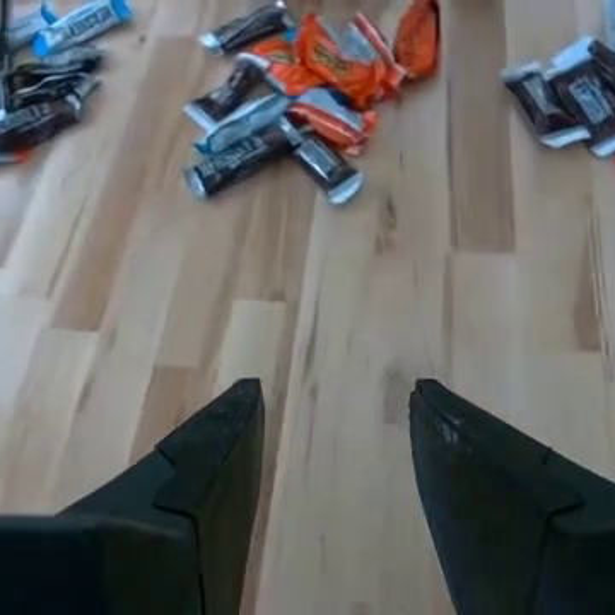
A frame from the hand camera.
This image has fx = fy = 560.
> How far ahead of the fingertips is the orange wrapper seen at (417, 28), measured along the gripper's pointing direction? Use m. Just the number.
0.376
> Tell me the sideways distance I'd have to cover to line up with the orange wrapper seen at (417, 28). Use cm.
right 8.6
